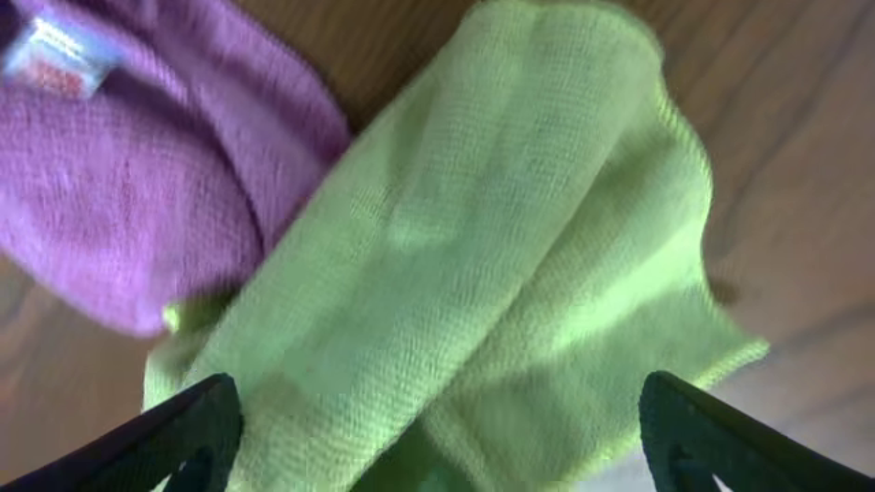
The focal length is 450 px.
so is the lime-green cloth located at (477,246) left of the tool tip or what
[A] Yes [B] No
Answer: [B]
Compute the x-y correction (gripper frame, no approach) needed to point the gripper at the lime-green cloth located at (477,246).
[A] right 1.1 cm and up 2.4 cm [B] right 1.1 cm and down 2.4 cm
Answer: [A]
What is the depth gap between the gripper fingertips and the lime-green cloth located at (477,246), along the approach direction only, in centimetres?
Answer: 3.0 cm.
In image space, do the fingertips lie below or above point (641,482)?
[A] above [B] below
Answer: [A]
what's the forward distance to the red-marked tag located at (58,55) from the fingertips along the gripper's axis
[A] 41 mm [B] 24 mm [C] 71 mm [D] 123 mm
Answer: [C]
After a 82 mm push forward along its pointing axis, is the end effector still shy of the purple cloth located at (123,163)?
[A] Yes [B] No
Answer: [B]
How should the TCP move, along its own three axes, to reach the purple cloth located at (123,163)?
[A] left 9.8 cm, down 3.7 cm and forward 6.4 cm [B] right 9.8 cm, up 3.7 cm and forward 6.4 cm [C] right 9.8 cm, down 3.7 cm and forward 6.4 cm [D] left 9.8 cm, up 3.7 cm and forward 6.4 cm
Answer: [D]
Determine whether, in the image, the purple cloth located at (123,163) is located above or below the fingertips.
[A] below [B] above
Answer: [B]
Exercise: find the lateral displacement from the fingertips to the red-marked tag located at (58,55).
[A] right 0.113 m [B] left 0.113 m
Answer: [B]
